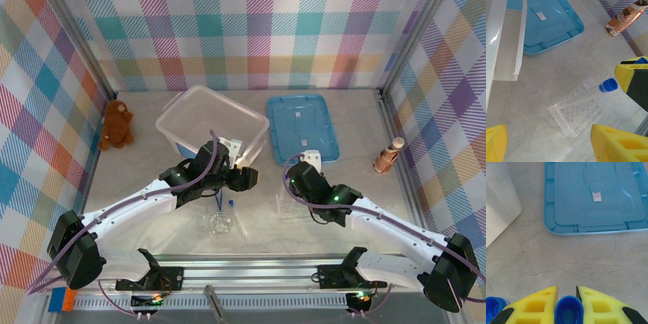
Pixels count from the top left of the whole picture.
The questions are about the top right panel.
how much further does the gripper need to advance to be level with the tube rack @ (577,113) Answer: Roughly 18.4 centimeters
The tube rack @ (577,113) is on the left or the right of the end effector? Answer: Right
